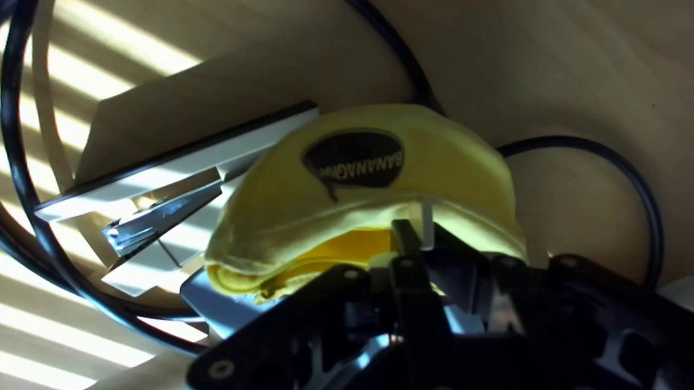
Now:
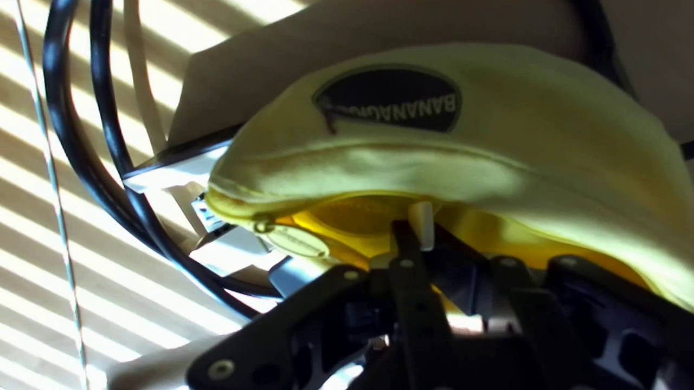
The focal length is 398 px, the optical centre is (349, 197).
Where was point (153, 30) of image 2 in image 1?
[61, 81]
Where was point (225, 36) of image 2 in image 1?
[130, 85]
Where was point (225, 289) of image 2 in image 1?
[138, 316]
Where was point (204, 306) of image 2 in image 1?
[111, 340]
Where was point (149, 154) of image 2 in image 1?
[55, 192]
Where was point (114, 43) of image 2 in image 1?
[23, 93]
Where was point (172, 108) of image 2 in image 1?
[80, 149]
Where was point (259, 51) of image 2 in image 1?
[163, 98]
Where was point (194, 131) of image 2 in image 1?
[102, 168]
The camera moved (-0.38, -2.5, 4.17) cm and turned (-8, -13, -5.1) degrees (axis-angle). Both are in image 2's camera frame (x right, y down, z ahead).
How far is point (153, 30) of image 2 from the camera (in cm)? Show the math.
In image 1: (61, 81)
Lens distortion: small
With the camera's turn undone = (61, 81) rotated by (8, 13, 5.1) degrees = (183, 16)
Parallax in x = 183 - 153 = 30 px
Pixels from centre = 183 - 349 = -166 px
Depth = (focal length * move right - pixels from centre * move ahead) / parallax = (398 * (-0.38) - (-166) * 4.17) / 30 = (-151.24 - (-692.22)) / 30 = 540.98 / 30 = 18.0 cm
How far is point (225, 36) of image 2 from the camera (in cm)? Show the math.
In image 1: (130, 85)
Lens distortion: small
With the camera's turn undone = (130, 85) rotated by (8, 13, 5.1) degrees = (241, 21)
Parallax in x = 241 - 225 = 16 px
Pixels from centre = 241 - 349 = -108 px
Depth = (focal length * move right - pixels from centre * move ahead) / parallax = (398 * (-0.38) - (-108) * 4.17) / 16 = (-151.24 - (-450.36)) / 16 = 299.12 / 16 = 18.7 cm
